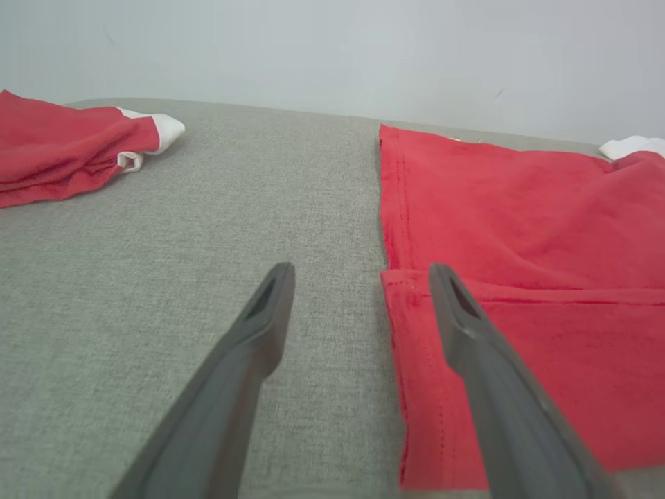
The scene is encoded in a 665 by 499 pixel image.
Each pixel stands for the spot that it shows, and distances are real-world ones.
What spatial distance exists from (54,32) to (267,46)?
1.019ft

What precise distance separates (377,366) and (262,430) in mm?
53

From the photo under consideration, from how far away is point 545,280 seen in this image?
181 mm

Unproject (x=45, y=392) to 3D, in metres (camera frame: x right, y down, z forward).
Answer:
(-0.116, 0.058, 0.134)

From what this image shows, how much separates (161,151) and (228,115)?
0.099 metres

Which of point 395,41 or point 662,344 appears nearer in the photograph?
point 662,344

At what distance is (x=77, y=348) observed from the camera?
0.484 feet

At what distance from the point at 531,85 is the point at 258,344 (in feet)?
1.932

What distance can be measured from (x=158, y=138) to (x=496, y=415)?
26.7 centimetres

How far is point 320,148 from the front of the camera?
0.920 feet

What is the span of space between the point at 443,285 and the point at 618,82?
24.25 inches

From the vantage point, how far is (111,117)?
0.905 ft

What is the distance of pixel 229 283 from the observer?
173 mm

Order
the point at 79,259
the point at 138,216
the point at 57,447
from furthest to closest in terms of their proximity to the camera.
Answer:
1. the point at 138,216
2. the point at 79,259
3. the point at 57,447

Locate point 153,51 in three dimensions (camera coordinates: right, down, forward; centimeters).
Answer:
(-25.9, -28.8, 50.2)

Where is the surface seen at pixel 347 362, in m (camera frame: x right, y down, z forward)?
(0.007, 0.050, 0.146)

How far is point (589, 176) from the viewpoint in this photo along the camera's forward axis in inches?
10.47

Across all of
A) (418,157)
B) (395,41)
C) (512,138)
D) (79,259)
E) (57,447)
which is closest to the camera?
(57,447)

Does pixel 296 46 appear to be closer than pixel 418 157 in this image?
No

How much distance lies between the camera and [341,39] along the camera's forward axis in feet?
1.564

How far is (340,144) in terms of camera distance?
288mm

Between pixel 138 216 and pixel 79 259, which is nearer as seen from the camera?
pixel 79 259

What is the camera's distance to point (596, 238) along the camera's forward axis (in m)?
0.209
